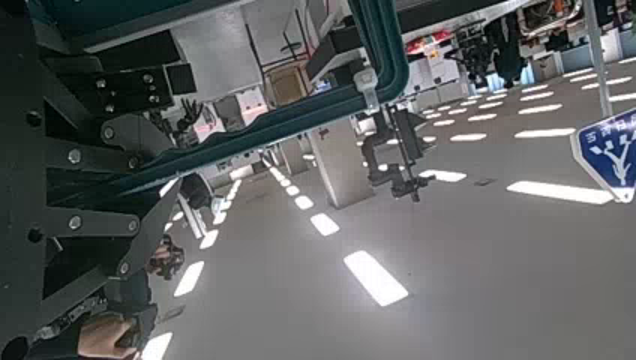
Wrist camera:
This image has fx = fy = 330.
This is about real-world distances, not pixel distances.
how far the point at (599, 143) from the point at (351, 66)
Round it.
Around 1.4 m.
Range to the point at (416, 36)? Round it.
Around 1.6 m.
The point at (599, 143) and the point at (401, 114): which is further from the camera?
The point at (401, 114).
camera to the point at (329, 77) distance pls
Round it.
Around 1.8 m.
farther from camera: the point at (351, 66) than the point at (335, 153)? Write 1 for yes and 0 for no.
0
